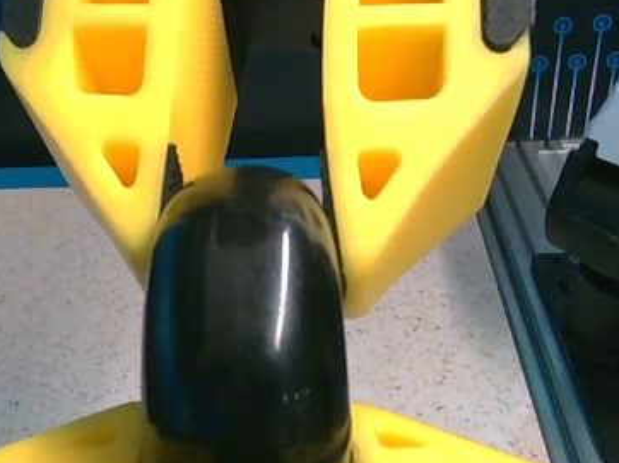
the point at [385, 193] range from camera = 79 millimeters
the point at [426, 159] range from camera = 79 millimeters
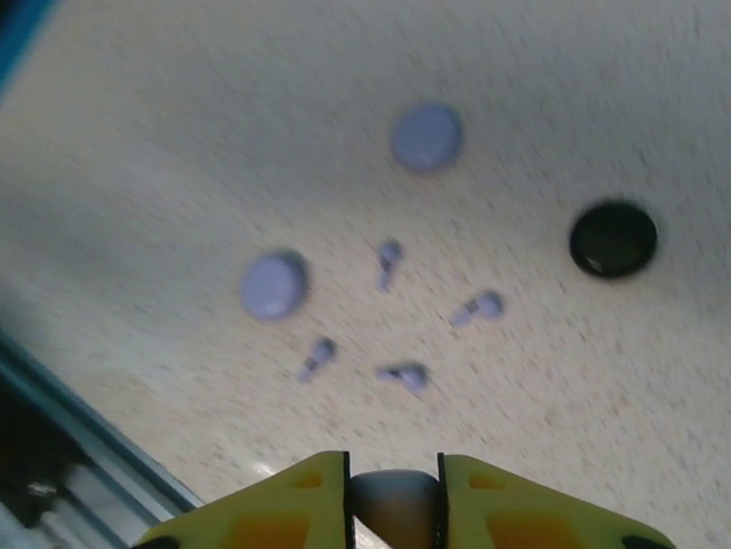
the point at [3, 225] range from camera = 521 millimeters
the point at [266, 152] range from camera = 426 millimeters
